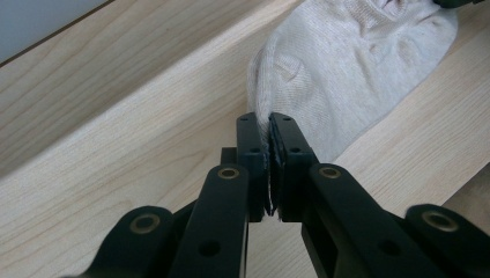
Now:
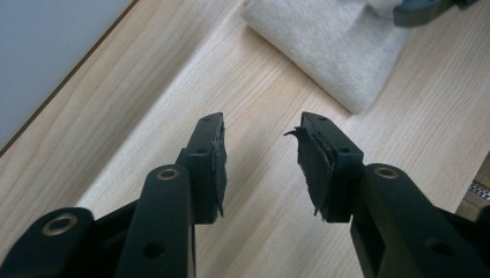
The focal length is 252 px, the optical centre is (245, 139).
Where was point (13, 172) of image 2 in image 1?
[57, 57]
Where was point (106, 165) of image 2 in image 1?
[147, 82]
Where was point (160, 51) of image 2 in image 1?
out of view
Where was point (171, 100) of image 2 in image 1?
[223, 44]
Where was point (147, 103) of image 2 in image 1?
[200, 39]
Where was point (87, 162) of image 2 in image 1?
[129, 74]
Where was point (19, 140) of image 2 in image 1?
[70, 30]
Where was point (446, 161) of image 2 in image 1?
[431, 181]
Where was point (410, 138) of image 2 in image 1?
[410, 152]
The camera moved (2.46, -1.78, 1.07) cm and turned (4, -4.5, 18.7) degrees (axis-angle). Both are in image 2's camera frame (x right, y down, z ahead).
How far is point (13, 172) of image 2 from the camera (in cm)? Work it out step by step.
Same point in image 1: (57, 57)
Lens distortion: small
Without the rotation = (57, 57) rotated by (-4, 4.5, -18.7) degrees = (76, 136)
Disparity in x = 76 - 13 = 63 px
Pixels from centre = 76 - 245 = -169 px
Depth = (focal length * move right - pixels from centre * move ahead) / disparity = (252 * 2.46 - (-169) * 1.07) / 63 = (619.92 - (-180.83)) / 63 = 800.75 / 63 = 12.7 cm
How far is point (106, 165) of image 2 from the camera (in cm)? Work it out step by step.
Same point in image 1: (147, 82)
Lens distortion: small
Without the rotation = (147, 82) rotated by (-4, 4.5, -18.7) degrees = (160, 131)
Disparity in x = 160 - 106 = 54 px
Pixels from centre = 160 - 245 = -85 px
Depth = (focal length * move right - pixels from centre * move ahead) / disparity = (252 * 2.46 - (-85) * 1.07) / 54 = (619.92 - (-90.95)) / 54 = 710.87 / 54 = 13.2 cm
